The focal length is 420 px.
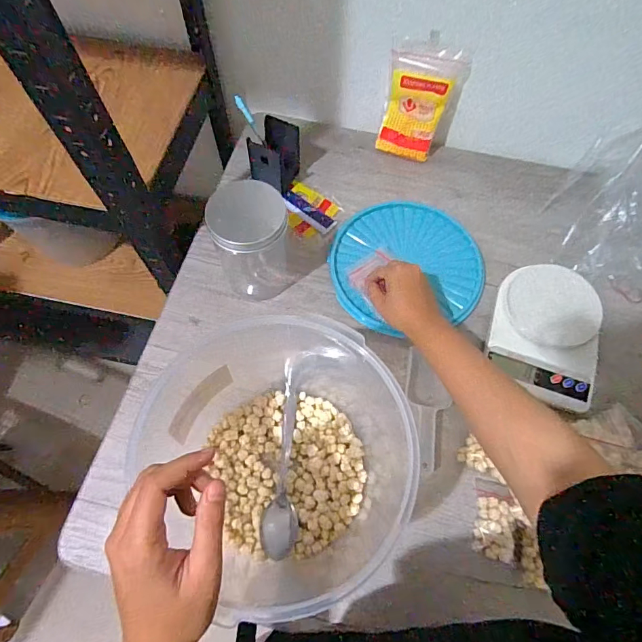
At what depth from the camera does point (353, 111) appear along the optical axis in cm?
68.0

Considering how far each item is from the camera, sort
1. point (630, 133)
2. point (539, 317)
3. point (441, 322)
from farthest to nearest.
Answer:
point (630, 133) → point (539, 317) → point (441, 322)

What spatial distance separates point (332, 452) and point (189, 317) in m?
0.253

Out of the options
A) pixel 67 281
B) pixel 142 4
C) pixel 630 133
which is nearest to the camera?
pixel 630 133

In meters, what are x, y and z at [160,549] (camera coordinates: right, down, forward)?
(-0.090, 0.128, 0.237)

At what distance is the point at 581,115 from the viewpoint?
605 millimetres

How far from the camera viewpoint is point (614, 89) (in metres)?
0.572

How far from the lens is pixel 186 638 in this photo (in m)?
0.240

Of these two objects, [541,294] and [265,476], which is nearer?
[265,476]

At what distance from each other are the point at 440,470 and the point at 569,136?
0.522 metres

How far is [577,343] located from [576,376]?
4.0cm

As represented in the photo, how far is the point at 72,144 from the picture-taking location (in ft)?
1.354

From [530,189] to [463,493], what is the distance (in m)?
0.457

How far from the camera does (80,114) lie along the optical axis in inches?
15.68

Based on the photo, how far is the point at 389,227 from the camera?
2.018 feet

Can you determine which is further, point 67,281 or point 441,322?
point 67,281

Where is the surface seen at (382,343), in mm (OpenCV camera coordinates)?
(80, 29, 547)

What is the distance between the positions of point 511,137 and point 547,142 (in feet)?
0.171

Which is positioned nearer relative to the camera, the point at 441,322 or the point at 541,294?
the point at 441,322

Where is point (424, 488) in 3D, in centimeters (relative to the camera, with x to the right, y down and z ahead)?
(11.6, 18.7, 47.2)

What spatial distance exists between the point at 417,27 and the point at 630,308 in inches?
18.63

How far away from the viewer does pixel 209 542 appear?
0.241 metres

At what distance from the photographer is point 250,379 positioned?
1.691 feet
